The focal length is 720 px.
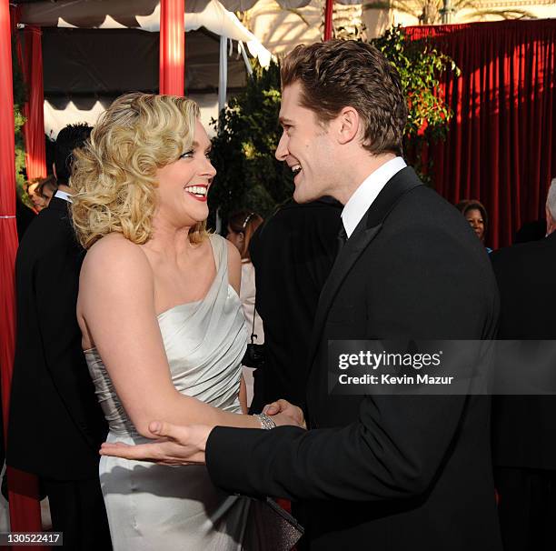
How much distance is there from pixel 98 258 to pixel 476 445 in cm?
93

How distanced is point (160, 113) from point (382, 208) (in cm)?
85

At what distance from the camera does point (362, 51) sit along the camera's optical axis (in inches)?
57.5

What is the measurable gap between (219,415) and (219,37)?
7090mm

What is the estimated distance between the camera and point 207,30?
7289 millimetres

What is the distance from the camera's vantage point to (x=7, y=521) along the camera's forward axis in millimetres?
3477

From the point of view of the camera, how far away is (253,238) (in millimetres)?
3072

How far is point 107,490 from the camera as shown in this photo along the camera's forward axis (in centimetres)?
186

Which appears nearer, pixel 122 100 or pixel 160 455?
pixel 160 455

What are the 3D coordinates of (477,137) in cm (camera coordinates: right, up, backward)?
(247, 170, -886)

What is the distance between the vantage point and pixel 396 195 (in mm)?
1258

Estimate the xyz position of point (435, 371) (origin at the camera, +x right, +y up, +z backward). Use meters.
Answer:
(0.24, -0.14, -1.08)

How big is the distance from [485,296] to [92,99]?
8366 millimetres

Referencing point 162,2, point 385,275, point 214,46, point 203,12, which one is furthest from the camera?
point 214,46

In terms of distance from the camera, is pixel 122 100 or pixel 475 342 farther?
pixel 122 100

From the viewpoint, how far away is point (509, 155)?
8.78 metres

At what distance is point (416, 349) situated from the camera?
1.07 m

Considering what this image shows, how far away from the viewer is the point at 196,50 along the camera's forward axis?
8.55 m

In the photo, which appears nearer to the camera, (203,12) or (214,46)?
(203,12)

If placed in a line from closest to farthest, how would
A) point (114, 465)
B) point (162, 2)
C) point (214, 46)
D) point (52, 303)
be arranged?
point (114, 465) → point (52, 303) → point (162, 2) → point (214, 46)

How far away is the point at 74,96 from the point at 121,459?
7.66 metres

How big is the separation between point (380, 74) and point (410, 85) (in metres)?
4.94

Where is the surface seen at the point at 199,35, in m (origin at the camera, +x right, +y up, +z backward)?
(-0.93, 2.84, -8.48)
